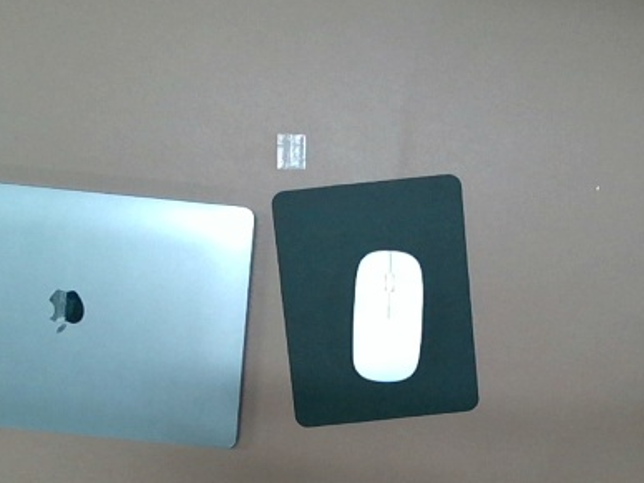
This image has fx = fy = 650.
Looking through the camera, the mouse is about 56.1 centimetres away.
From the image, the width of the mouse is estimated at 5.9 centimetres.
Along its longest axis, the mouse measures 11.5 centimetres.
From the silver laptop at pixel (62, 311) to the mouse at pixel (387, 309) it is 28.0 centimetres.
